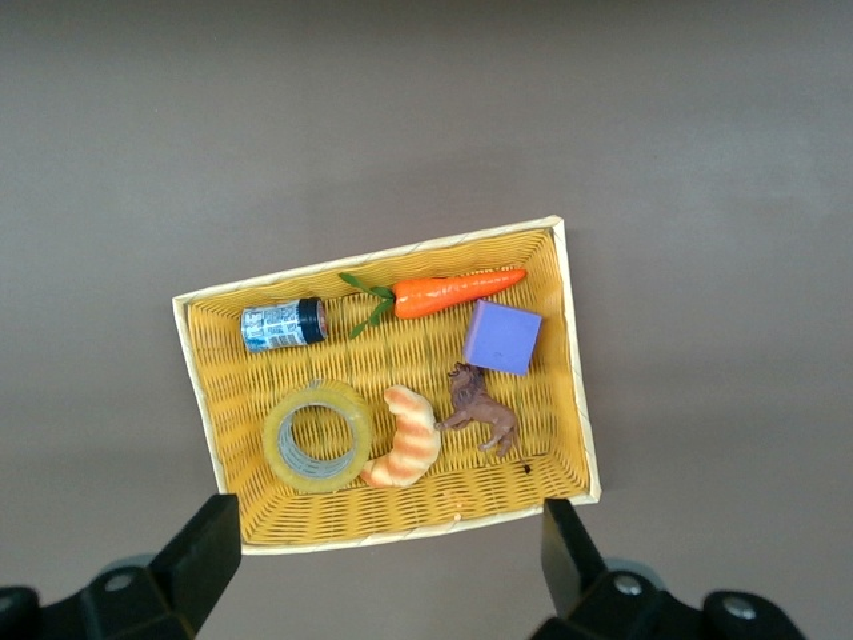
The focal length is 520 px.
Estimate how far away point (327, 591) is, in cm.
59.7
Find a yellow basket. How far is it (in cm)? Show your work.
Location: (472, 487)
Endpoints: (205, 433), (579, 358)
Apparent size = √((579 - 205)² + (433 - 358)²) = 381 px
Real size ≈ 38.4 cm
Distance = focal length · real size / apparent size = 520 · 38.4 / 381 = 52.4 cm
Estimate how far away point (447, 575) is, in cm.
59.3
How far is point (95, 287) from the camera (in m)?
0.57
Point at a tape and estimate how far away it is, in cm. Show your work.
Location: (309, 474)
Endpoints: (317, 380), (317, 492)
Apparent size = 492 - 380 = 112 px
Real size ≈ 11.6 cm
Distance = focal length · real size / apparent size = 520 · 11.6 / 112 = 53.9 cm
